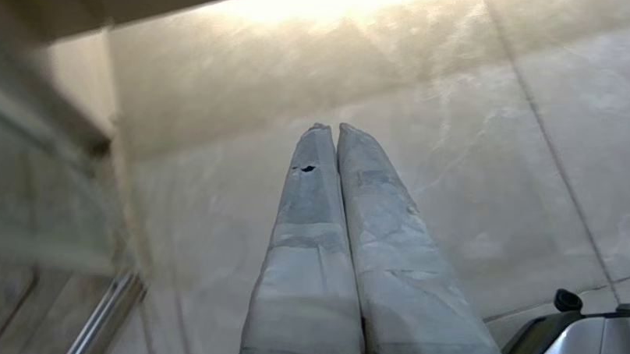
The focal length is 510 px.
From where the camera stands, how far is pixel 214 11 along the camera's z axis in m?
0.75

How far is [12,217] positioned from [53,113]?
0.14 meters

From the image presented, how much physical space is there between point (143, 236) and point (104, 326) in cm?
11.8

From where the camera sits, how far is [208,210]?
673 millimetres

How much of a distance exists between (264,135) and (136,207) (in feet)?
0.65

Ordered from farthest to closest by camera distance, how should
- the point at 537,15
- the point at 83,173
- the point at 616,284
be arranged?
1. the point at 537,15
2. the point at 616,284
3. the point at 83,173

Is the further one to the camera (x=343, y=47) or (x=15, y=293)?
(x=343, y=47)

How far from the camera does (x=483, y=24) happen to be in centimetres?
75.7

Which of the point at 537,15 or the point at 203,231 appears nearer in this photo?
the point at 203,231

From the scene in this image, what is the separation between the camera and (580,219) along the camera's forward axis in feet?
2.27

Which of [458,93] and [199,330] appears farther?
[458,93]

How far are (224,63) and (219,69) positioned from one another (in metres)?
0.01

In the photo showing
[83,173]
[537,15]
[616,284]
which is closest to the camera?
[83,173]

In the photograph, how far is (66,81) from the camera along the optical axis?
52.1cm

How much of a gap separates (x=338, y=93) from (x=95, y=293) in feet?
1.35

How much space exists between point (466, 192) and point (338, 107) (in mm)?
210

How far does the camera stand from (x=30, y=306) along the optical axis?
2.000ft

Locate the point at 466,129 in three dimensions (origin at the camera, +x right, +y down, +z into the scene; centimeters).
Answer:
(21.0, -6.5, 71.6)

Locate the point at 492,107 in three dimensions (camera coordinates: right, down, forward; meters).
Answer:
(0.248, -0.097, 0.725)

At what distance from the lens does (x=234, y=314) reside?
64.3 cm

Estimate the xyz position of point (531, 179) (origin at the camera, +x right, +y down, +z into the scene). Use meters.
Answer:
(0.292, 0.004, 0.702)

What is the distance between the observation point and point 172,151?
691 millimetres

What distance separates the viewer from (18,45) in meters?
0.43
